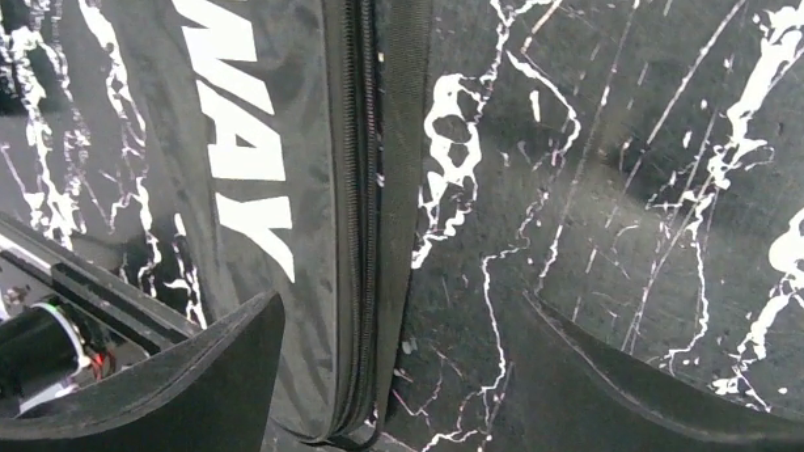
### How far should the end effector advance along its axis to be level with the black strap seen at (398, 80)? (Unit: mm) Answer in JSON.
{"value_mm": 114}

